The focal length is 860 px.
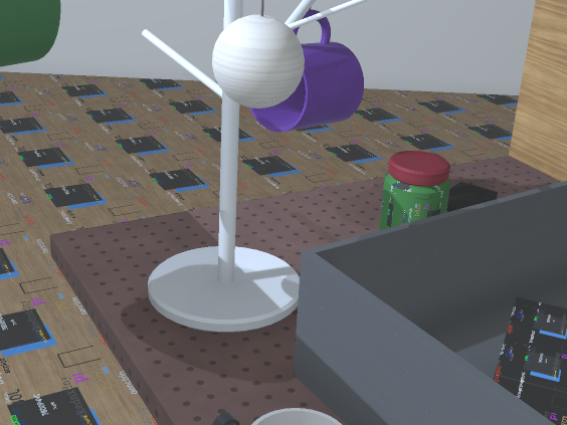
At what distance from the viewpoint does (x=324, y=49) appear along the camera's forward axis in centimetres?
90.8

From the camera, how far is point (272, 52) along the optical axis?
0.592 m

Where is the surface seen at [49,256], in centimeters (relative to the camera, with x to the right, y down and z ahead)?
(-67.1, 12.7, 249.9)

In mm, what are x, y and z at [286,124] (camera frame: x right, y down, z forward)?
(3, -96, 930)

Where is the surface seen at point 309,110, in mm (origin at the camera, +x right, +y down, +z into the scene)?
(26, -105, 878)

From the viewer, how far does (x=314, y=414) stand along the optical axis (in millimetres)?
565

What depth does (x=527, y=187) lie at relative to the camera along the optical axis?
45.27 inches

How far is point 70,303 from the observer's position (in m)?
2.272

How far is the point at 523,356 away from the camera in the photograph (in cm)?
64.9

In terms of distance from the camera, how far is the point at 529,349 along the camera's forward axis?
2.159ft

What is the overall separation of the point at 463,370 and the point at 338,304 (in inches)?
5.31

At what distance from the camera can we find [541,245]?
0.862 meters

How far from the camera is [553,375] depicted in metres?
0.628
